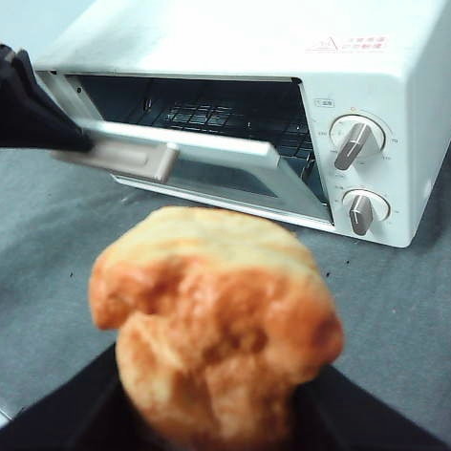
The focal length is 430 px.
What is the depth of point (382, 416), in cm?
7.3
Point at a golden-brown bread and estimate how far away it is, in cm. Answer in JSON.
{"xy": [217, 315], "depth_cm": 7.7}
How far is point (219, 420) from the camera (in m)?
0.080
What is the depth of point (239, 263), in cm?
8.3
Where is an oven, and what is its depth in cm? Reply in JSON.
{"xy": [407, 143], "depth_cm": 27.7}
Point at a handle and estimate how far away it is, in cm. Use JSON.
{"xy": [217, 147], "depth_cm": 33.5}
